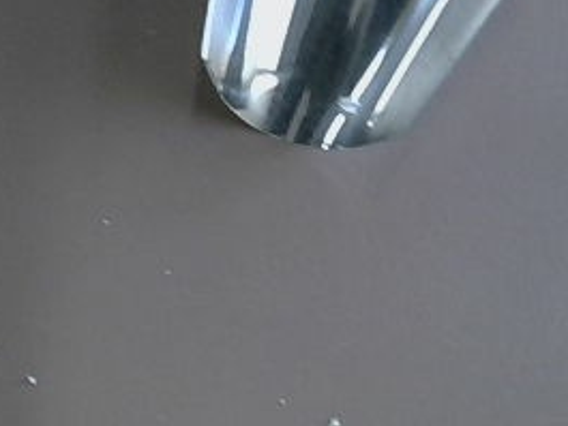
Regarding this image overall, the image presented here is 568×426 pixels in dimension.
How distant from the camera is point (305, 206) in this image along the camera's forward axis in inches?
12.85

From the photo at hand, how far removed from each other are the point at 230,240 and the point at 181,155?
3.2 centimetres

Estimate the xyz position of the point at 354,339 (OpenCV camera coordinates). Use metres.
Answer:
(0.023, 0.042, 0.329)

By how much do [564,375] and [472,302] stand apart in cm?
3.9

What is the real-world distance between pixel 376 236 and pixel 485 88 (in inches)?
2.30

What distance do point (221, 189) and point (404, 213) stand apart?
6.0 cm

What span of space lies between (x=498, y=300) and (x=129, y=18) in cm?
15.1

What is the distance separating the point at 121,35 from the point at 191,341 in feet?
0.334

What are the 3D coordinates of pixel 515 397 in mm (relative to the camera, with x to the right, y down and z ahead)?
(76, 61, 336)

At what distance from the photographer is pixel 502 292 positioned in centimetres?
33.4

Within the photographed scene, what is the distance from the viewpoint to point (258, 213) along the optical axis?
325mm

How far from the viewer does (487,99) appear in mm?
333

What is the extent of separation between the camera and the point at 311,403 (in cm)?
32.8

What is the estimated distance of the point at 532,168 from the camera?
1.099ft

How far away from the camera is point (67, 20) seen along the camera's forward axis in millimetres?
317

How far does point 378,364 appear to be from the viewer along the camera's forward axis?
1.083 ft

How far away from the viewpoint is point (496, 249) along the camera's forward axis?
0.334 meters

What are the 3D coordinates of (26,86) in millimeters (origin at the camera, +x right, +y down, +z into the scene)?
(-83, -41, 315)
